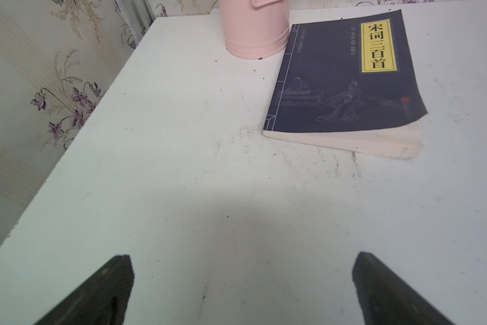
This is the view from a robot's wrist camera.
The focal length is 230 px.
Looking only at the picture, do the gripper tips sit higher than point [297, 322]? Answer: yes
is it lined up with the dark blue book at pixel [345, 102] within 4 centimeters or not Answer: no
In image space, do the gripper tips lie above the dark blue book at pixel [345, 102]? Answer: no
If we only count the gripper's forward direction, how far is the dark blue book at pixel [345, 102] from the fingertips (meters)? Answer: about 0.152 meters
